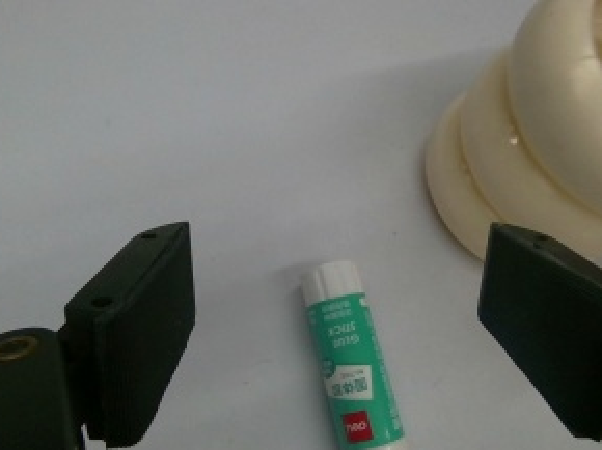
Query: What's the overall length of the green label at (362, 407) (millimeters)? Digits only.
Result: 56
